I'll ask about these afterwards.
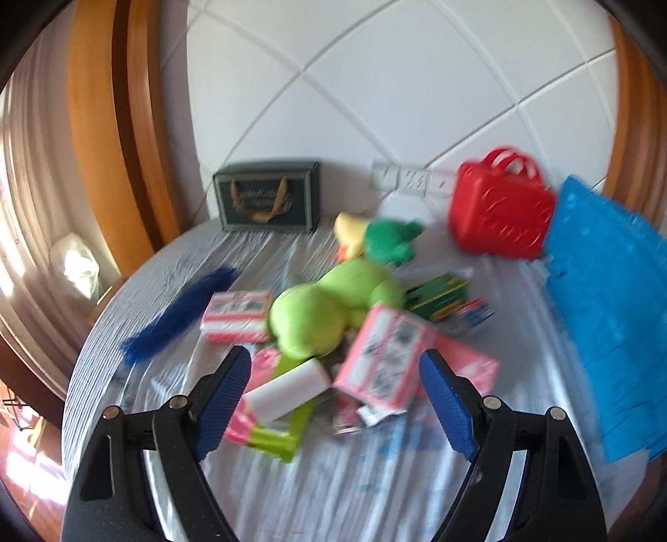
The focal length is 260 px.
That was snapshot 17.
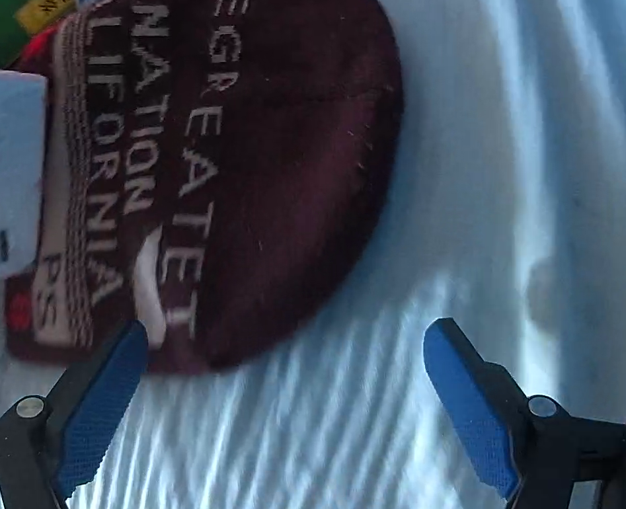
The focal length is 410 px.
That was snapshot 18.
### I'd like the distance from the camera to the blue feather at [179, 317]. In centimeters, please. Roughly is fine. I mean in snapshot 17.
43 centimetres or so.

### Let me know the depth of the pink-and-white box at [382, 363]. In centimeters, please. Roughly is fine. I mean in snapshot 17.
About 28 centimetres.

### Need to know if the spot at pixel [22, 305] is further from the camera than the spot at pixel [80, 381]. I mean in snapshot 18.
Yes.

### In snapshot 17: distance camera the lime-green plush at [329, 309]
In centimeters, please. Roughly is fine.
Roughly 35 centimetres.

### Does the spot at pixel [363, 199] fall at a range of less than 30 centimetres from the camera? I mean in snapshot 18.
Yes.

